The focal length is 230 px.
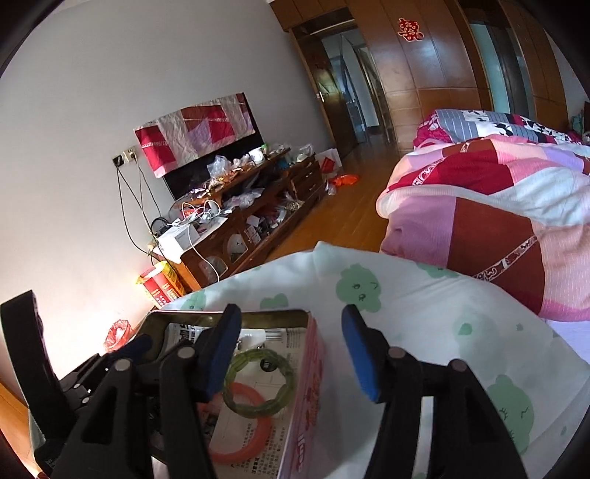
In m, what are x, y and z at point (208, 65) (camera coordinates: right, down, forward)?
(-0.672, -1.585, 1.342)

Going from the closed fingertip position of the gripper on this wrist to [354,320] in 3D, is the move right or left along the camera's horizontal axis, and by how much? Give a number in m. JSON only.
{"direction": "right", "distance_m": 0.031}

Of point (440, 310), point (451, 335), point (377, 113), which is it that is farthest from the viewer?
point (377, 113)

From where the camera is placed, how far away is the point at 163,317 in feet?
0.771

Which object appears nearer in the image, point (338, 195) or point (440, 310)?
point (440, 310)

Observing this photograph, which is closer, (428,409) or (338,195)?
(428,409)

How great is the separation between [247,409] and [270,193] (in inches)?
56.53

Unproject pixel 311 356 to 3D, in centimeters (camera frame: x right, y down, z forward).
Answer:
(1.7, 7.3, 14.5)

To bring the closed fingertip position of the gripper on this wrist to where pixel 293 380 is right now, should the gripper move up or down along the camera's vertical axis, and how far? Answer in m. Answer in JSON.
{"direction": "down", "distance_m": 0.064}

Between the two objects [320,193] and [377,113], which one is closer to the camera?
[320,193]

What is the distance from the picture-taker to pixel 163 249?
109.5 cm

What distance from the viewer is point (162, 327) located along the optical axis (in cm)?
23.9

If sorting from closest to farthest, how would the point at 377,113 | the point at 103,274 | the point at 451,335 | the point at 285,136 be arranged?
the point at 451,335
the point at 103,274
the point at 285,136
the point at 377,113

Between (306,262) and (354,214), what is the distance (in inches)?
55.62

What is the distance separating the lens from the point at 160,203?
1291 millimetres

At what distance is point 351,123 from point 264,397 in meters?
3.835

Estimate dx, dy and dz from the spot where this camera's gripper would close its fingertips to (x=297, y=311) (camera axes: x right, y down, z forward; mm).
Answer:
(6, 11, 45)

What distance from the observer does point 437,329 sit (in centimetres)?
14.6

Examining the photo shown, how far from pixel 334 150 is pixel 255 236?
5.796 ft

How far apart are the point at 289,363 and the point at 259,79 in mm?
2423

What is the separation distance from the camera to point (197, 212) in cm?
124.0

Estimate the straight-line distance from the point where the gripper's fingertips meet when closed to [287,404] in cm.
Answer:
7.8

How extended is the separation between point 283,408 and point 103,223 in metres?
1.435

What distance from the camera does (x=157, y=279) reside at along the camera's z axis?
112.4 centimetres

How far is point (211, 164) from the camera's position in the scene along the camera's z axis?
52.65 inches

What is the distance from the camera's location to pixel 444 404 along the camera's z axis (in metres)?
0.050

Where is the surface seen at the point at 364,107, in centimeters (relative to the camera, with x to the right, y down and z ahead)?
(135.5, -254.4, 322.5)
